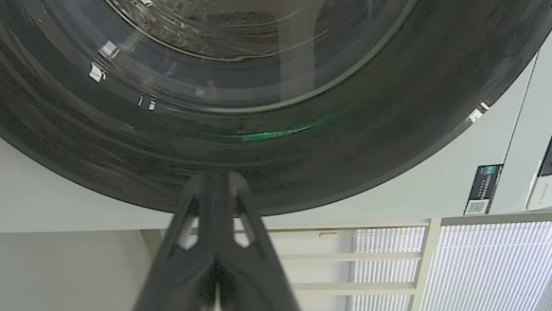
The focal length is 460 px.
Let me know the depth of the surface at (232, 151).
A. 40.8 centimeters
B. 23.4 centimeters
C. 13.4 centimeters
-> A
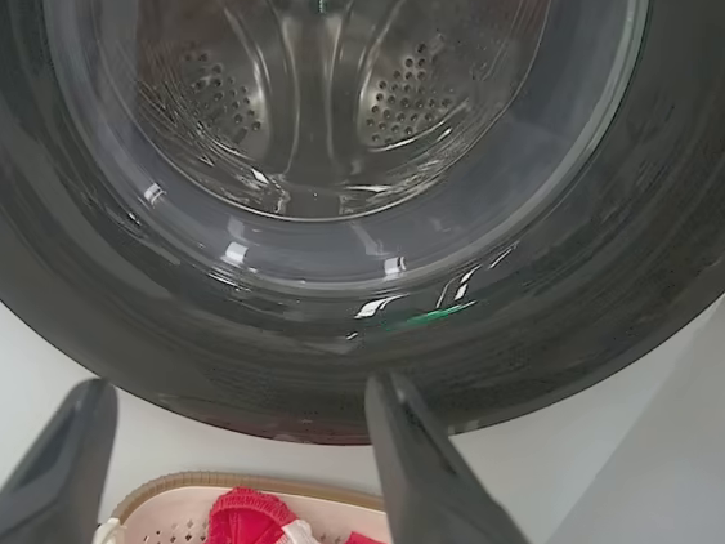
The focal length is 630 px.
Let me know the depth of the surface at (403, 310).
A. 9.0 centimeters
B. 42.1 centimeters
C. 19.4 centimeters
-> B
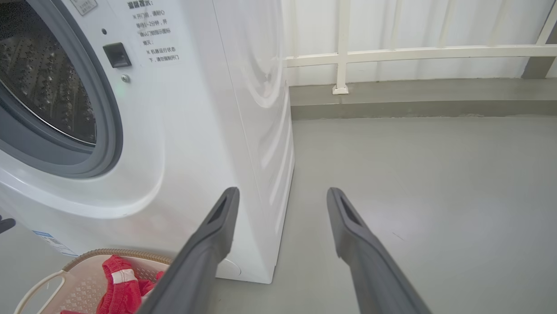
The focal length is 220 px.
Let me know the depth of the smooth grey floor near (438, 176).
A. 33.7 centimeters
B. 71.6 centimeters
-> B
